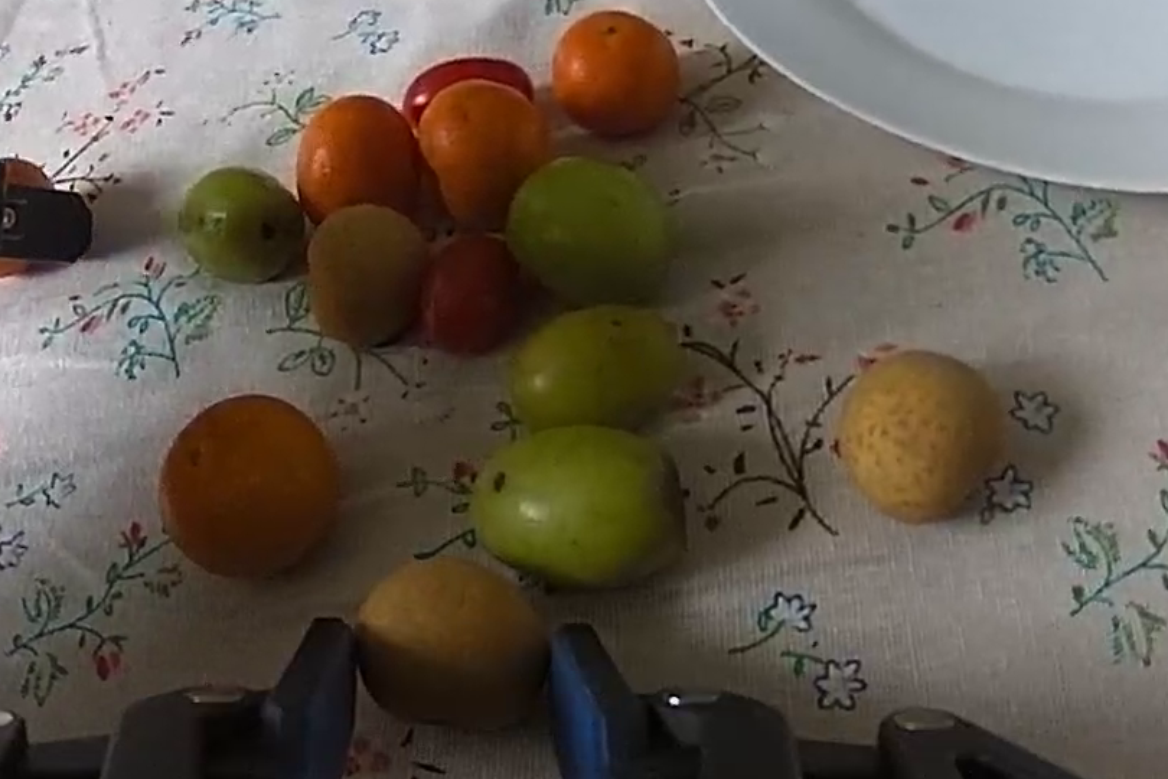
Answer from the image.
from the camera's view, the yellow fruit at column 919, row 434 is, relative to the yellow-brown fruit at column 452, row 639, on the right.
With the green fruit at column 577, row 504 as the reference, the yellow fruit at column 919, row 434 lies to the right in the picture.
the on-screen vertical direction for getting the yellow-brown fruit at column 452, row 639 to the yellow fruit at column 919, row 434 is up
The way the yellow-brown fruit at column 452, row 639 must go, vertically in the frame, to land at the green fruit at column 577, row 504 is up.
